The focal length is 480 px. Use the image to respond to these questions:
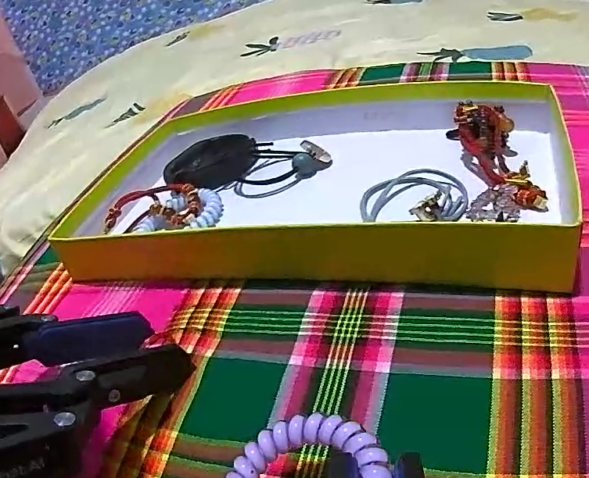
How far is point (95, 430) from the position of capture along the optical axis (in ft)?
0.59

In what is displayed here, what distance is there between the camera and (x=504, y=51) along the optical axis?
0.63 meters

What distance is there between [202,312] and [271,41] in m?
0.88

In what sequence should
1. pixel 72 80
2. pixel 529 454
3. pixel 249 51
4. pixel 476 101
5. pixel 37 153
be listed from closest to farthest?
pixel 529 454
pixel 476 101
pixel 37 153
pixel 249 51
pixel 72 80

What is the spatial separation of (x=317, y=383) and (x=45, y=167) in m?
0.74

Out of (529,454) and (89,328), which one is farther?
(89,328)

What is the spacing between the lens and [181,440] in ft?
0.54

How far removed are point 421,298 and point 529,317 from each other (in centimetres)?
4.4

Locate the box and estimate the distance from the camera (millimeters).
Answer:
(328, 265), 201 millimeters

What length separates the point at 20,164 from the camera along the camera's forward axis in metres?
0.85

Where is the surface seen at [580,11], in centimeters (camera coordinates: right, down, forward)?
(56.1, -52.6, 81.4)

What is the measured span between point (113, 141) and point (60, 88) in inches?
36.77

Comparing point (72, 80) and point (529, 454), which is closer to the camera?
point (529, 454)

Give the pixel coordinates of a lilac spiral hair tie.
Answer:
(296, 441)

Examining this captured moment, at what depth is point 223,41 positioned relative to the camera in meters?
1.09

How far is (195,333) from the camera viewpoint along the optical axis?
20.8cm

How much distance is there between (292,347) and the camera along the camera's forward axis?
18.5cm

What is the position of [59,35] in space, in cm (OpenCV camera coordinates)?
(-76.1, -68.7, 132.3)

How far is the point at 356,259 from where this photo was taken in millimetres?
194
